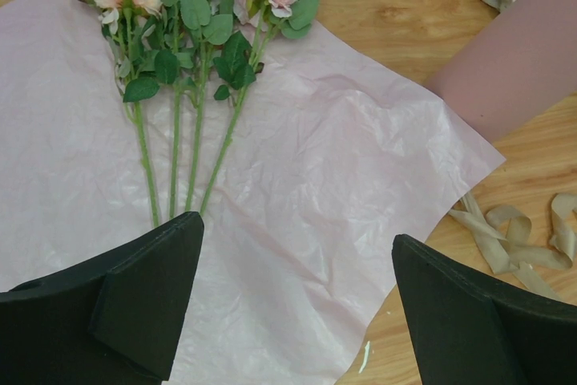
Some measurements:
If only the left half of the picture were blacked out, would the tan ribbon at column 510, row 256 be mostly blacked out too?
no

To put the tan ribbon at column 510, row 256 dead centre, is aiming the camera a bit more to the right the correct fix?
yes

